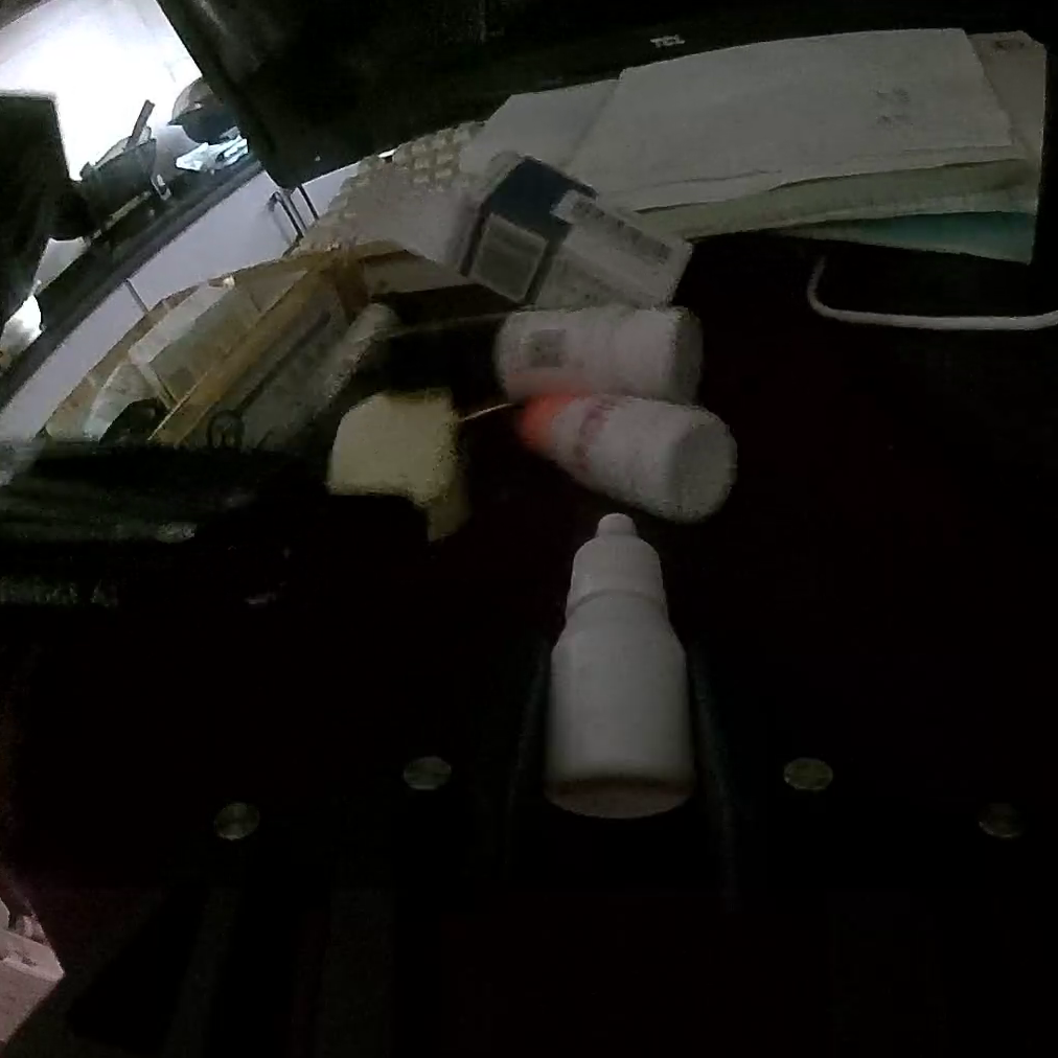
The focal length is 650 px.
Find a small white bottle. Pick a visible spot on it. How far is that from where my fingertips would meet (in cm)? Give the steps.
Where the fingertips would meet: at (622, 666), depth ≈ 12.9 cm
Small white bottle: at (622, 751), depth ≈ 9.0 cm
Ahead = object depth - fingertip depth = 9.0 - 12.9 = -3.9 cm
Right of the fingertips ≈ 0.0 cm
Down from the fingertips ≈ 0.2 cm
Total distance = sqrt(ahead^2 + right^2 + down^2) = sqrt((-3.9)^2 + 0.0^2 + 0.2^2) = 3.9 cm
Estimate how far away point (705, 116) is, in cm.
24.3
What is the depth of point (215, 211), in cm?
94.9
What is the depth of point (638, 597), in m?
0.12
